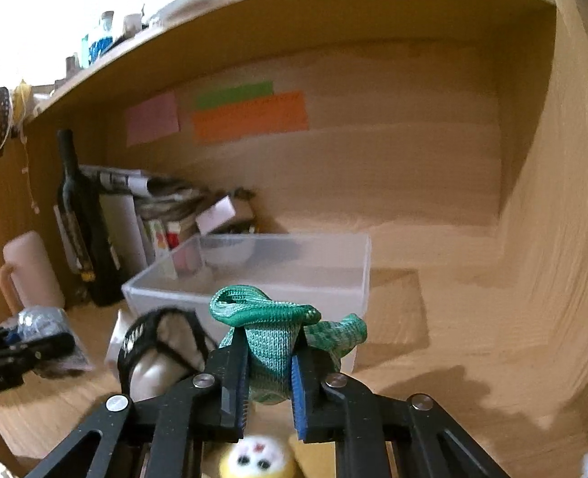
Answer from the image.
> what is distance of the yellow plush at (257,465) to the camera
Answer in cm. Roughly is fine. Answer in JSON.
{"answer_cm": 12}
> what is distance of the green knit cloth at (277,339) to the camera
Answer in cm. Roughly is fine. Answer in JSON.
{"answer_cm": 9}
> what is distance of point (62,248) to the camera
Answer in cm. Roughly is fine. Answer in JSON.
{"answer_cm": 40}
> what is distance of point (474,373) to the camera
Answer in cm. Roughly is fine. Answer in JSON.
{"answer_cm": 20}
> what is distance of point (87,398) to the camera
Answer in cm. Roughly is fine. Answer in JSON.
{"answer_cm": 19}
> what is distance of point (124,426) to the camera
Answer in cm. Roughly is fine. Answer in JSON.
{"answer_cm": 5}
